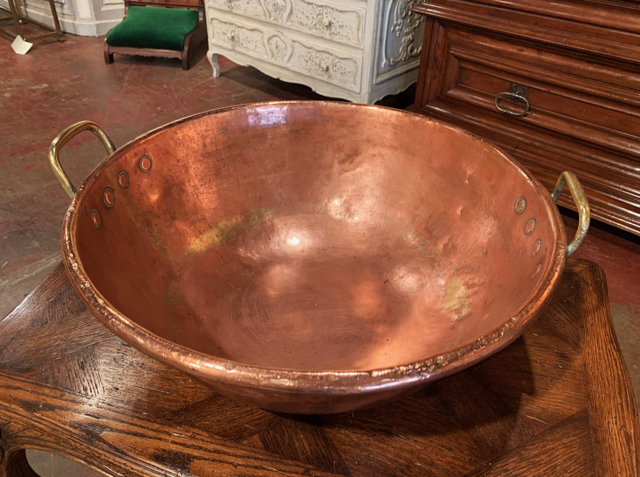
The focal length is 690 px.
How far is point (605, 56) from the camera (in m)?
1.564
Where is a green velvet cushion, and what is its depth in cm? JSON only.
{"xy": [153, 27], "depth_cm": 282.3}
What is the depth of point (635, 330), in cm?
161.1
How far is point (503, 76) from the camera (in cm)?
178.1
